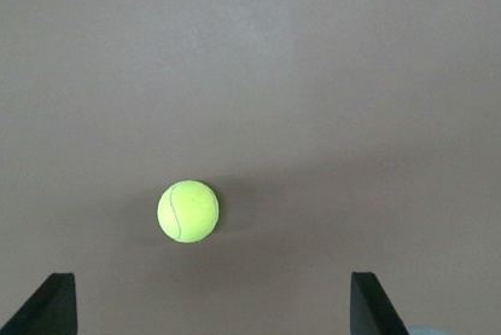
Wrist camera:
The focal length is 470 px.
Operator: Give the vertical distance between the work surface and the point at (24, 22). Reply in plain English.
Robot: Measured up from the work surface, the point at (24, 22) is at 0.0 inches.
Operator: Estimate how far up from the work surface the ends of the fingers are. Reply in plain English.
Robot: The tool tip's height over the work surface is 14.8 inches.
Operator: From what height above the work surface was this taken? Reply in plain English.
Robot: The camera is 21.2 inches above the work surface.
